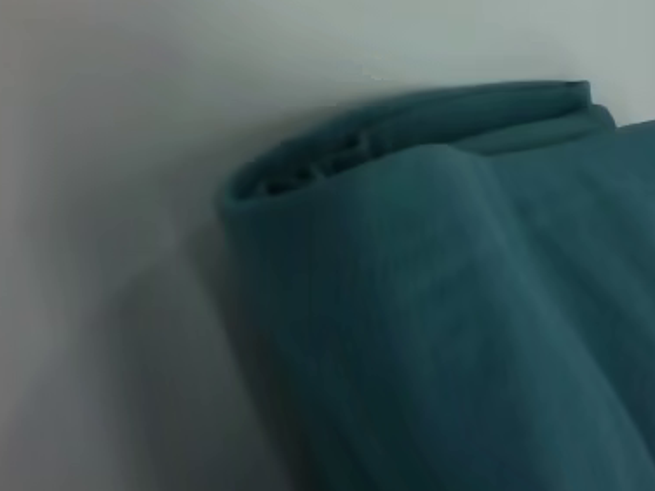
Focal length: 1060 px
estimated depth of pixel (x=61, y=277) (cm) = 17.8
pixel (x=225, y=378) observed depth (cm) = 20.8
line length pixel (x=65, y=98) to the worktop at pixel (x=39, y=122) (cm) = 0.8
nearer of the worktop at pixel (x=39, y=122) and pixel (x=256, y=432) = worktop at pixel (x=39, y=122)
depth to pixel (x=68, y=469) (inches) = 6.9
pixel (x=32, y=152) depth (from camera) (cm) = 17.6
